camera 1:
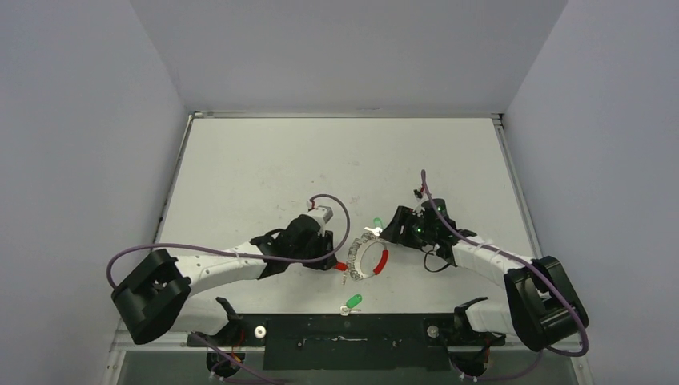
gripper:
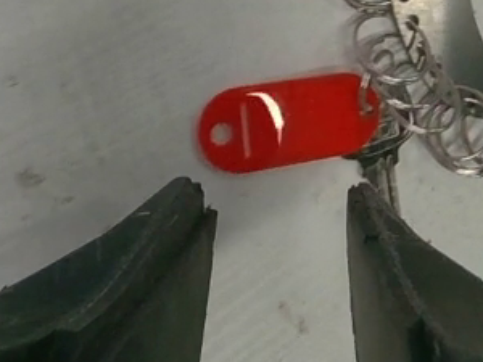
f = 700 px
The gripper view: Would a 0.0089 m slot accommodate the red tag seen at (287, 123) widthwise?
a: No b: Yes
a
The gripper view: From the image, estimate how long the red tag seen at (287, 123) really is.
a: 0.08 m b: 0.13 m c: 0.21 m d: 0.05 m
d
